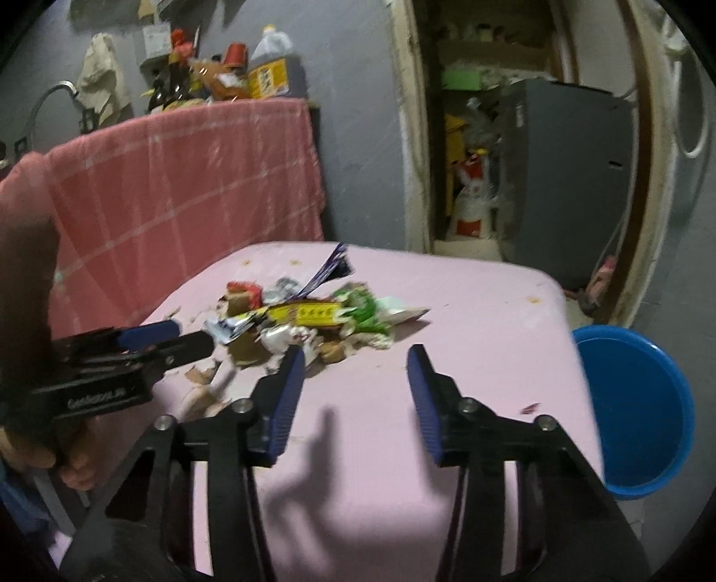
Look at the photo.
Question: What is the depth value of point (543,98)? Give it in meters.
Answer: 0.591

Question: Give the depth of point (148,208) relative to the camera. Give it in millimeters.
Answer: 273

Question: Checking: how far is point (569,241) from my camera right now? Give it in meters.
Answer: 0.820

